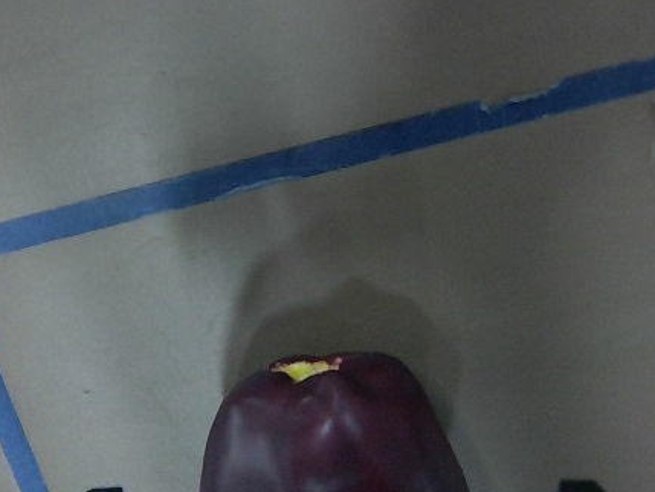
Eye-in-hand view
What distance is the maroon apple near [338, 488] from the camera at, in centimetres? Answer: 16.5 cm.
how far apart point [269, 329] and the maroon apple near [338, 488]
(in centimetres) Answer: 5.9 cm.
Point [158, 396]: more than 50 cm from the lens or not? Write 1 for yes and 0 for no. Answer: 0
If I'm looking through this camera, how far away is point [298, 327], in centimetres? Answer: 21.0 cm.
